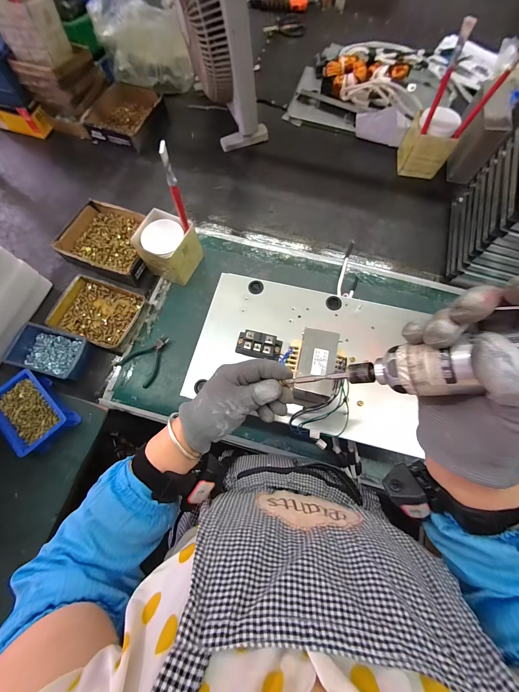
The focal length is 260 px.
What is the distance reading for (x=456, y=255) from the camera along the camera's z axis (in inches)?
24.85

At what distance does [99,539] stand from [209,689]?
172 mm

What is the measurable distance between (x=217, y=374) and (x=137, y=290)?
45.5 centimetres

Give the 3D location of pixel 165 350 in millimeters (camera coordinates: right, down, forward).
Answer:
(-215, 11, 588)

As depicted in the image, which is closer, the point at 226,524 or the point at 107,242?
the point at 226,524

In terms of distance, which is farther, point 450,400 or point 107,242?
point 107,242

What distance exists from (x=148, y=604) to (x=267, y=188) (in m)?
0.884

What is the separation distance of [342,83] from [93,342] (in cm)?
102.7

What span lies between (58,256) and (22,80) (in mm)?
500

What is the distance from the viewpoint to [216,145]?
80.5cm

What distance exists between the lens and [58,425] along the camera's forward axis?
49.1 centimetres

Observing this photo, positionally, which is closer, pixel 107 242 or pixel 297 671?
pixel 297 671

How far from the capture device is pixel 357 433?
0.422 metres

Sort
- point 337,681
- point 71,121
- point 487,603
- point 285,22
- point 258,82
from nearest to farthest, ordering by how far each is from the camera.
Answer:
1. point 337,681
2. point 487,603
3. point 71,121
4. point 258,82
5. point 285,22

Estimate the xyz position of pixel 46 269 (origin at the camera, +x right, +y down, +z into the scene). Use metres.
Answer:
(-0.549, -0.196, 0.661)

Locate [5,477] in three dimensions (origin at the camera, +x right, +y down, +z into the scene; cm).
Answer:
(-47.4, 24.6, 48.0)

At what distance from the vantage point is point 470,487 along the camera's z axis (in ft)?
0.719

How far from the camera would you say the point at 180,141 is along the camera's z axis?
2.658 feet

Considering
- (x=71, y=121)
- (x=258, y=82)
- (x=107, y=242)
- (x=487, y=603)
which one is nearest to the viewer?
(x=487, y=603)

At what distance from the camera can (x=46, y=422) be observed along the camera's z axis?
1.658 feet

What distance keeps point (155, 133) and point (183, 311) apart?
2.073 feet

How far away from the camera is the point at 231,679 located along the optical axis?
151mm

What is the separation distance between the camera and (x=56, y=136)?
32.22 inches
